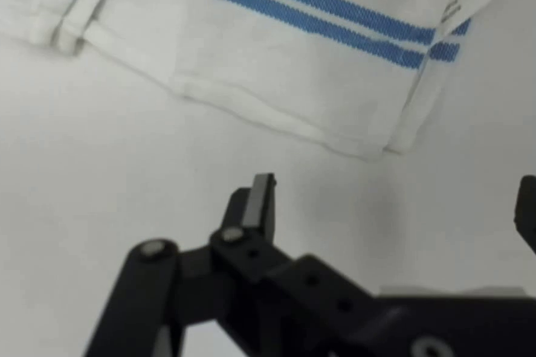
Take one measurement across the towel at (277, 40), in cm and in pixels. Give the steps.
Real size ≈ 26.6 cm
Opposite edges: (20, 40), (461, 40)
Apparent size = 461 - 20 = 441 px
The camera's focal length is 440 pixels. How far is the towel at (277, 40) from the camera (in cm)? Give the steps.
Depth = focal length · real size / apparent size = 440 · 26.6 / 441 = 26.5 cm
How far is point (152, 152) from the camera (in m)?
0.31
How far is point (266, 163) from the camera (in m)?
0.29
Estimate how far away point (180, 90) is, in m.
0.28
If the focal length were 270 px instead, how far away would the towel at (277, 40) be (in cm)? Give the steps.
Depth = focal length · real size / apparent size = 270 · 26.6 / 441 = 16.3 cm
